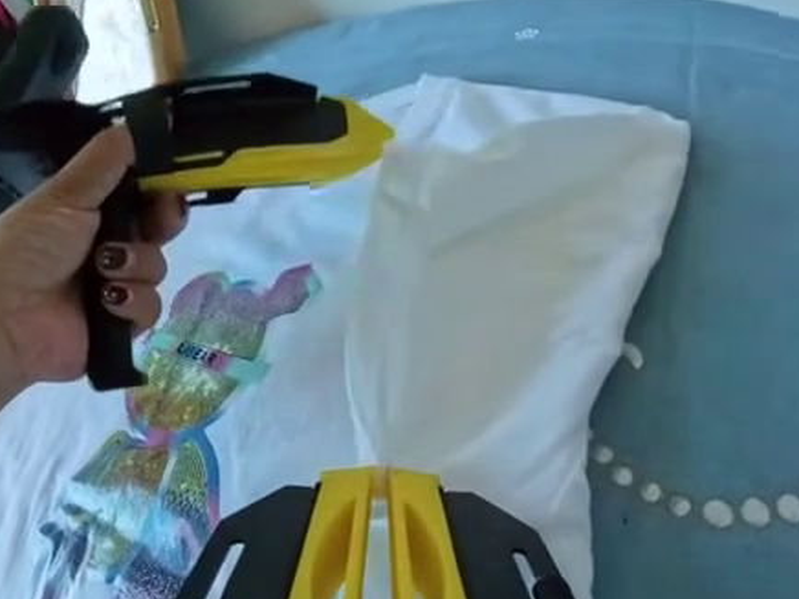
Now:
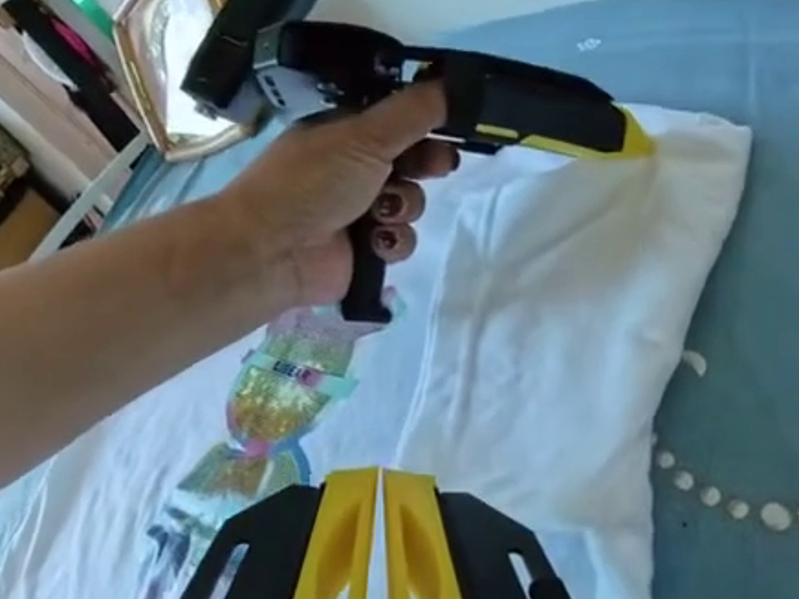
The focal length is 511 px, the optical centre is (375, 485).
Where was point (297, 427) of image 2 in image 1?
[202, 415]
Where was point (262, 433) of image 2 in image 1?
[165, 421]
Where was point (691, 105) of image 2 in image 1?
[629, 98]
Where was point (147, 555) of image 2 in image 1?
[41, 556]
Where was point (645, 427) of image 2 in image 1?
[582, 422]
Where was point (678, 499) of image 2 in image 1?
[618, 495]
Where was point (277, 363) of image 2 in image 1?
[181, 345]
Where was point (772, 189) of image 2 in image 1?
[709, 188]
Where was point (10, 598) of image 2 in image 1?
out of view
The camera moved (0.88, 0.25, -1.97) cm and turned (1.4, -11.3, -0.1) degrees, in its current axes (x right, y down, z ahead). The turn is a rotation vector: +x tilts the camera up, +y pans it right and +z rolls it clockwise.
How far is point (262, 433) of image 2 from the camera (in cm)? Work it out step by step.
In image 1: (165, 421)
Lens distortion: too large to triangulate
Depth: about 35.5 cm
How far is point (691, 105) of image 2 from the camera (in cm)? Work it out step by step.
In image 1: (629, 98)
Lens distortion: too large to triangulate
Depth: about 27.2 cm
